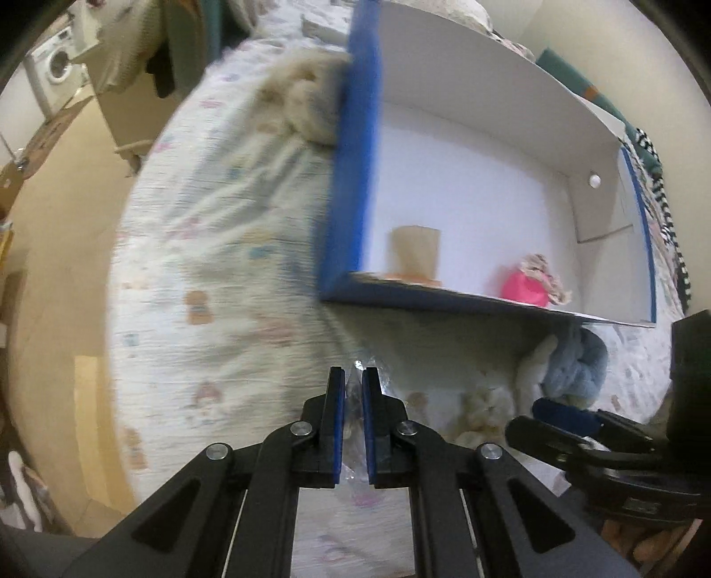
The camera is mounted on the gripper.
1. Please tell me the depth of the bedspread @ (213, 266) as seen from the camera. Round it. Tell me briefly.
18cm, roughly.
2. The surface at (518, 136) to the bedspread @ (213, 266), how far? Round it. Tell me briefly.
approx 35cm
3. What is the direct line distance between the surface at (177, 388) and the surface at (424, 352)? Round it. Tell me briefly.
~18cm
4. Check if the surface at (177, 388) is closer to camera than the surface at (175, 179).
Yep
